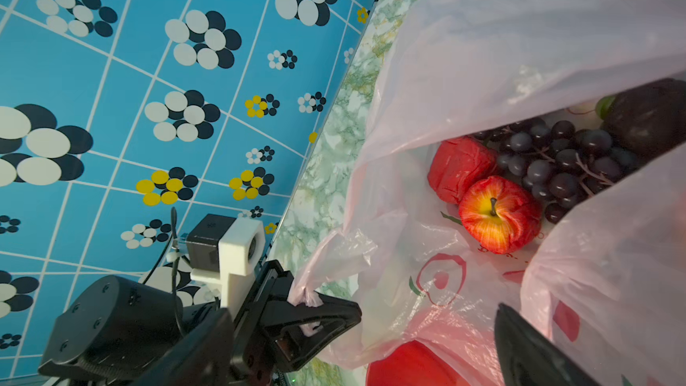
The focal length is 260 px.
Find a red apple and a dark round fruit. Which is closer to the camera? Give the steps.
Red apple: at (498, 214), depth ~ 23.7 cm
Dark round fruit: at (661, 114), depth ~ 18.4 cm
Compare the depths: 18.4 < 23.7
Closer: dark round fruit
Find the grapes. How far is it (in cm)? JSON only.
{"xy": [564, 162], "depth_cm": 21.3}
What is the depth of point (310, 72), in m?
0.625
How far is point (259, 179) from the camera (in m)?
0.647
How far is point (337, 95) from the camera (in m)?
0.587
